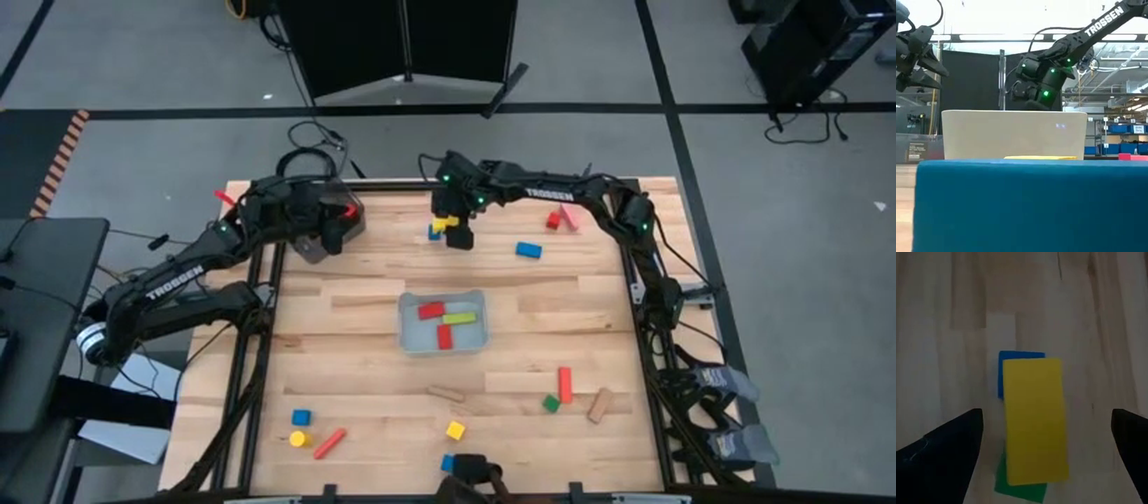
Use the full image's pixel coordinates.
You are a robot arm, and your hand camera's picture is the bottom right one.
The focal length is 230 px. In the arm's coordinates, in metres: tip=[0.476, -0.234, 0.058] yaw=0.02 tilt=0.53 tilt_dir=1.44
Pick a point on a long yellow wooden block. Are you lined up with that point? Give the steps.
Long yellow wooden block: at (1034, 420)
Going straight down, the gripper lands at: (1048, 417)
Offset right in the image ≈ -0.006 m
Offset up in the image ≈ -0.001 m
Image right, in the arm's axes = (cos(yaw), sin(yaw)) = (cos(0.02), sin(0.02)) = (1.000, 0.020)
Image up, in the arm's axes = (-sin(yaw), cos(yaw)) = (-0.020, 1.000)
Move = offset right × image right + offset up × image up = -0.006 × (1.000, 0.020) + (-0.001) × (-0.020, 1.000) = (-0.006, -0.001) m
Target = tip + move = (0.476, -0.234) + (-0.006, -0.001) = (0.470, -0.235) m
Length of the move = √((-0.006)² + (-0.001)²) = 0.006 m
Lined up (within 0.02 m)? 0.006 < 0.02, so yes
